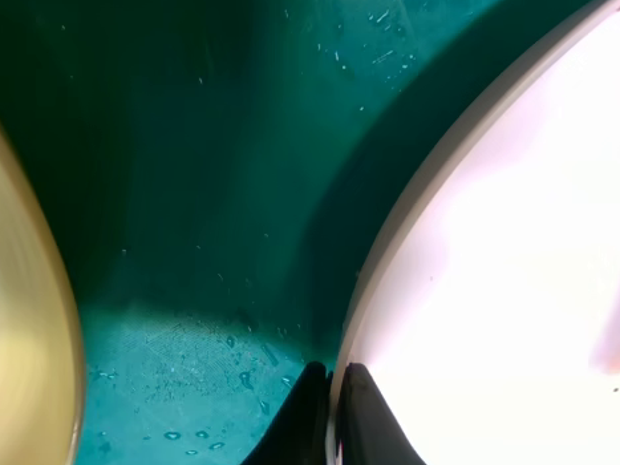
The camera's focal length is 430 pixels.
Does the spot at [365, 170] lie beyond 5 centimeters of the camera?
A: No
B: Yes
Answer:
B
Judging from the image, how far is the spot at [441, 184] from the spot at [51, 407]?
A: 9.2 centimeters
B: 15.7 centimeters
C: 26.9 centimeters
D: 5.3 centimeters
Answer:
A
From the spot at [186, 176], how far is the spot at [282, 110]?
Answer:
2.0 centimeters.
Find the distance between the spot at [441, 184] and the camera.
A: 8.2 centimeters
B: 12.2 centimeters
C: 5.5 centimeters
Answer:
A
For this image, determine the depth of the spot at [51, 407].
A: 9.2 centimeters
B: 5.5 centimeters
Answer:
A
